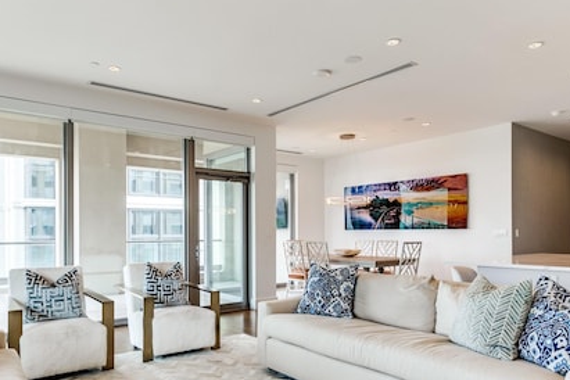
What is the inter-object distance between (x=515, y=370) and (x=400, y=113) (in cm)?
451

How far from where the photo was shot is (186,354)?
4007mm

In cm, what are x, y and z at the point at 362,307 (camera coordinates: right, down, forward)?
(62, 94, 332)

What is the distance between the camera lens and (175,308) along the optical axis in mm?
4125

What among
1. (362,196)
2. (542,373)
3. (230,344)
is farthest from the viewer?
(362,196)

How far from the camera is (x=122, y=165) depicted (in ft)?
18.2

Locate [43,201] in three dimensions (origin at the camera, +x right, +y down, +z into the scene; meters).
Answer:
(-2.79, 0.15, 4.97)

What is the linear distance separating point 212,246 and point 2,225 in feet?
8.56

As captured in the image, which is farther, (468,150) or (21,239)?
(468,150)

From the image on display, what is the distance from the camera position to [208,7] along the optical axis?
326 cm

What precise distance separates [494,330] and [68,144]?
15.9 feet

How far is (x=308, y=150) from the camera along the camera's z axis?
892 centimetres

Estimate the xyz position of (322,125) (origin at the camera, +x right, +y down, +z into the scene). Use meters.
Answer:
(0.58, -0.98, 6.80)

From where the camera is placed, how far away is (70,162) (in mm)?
5121

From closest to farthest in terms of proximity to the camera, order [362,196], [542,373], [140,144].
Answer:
[542,373]
[140,144]
[362,196]

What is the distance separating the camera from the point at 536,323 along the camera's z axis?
218 cm

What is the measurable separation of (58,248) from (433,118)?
529cm

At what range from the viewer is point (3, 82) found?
15.3ft

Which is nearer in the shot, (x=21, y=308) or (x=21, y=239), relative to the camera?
(x=21, y=308)

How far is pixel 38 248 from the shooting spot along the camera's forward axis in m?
4.88

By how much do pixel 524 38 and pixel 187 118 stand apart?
405 cm

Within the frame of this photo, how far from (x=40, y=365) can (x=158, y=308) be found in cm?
113

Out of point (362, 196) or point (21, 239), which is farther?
point (362, 196)
